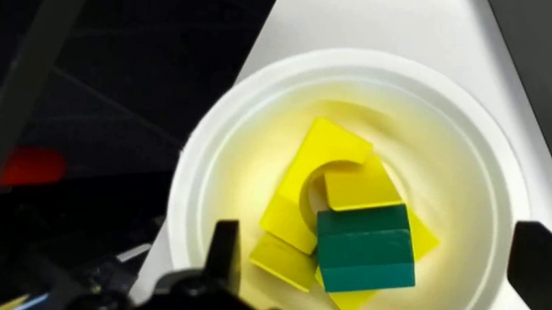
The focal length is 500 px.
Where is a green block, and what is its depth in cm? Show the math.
Location: (365, 242)
Opposite edges: (318, 253), (411, 245)
Size in the image = √((411 - 318)² + (253 - 245)²) = 93 px
Actual size ≈ 4.0 cm
Depth = focal length · actual size / size in the image = 500 · 4.0 / 93 = 21.5 cm
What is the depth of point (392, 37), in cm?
26.5
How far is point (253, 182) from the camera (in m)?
0.259
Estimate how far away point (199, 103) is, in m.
1.079
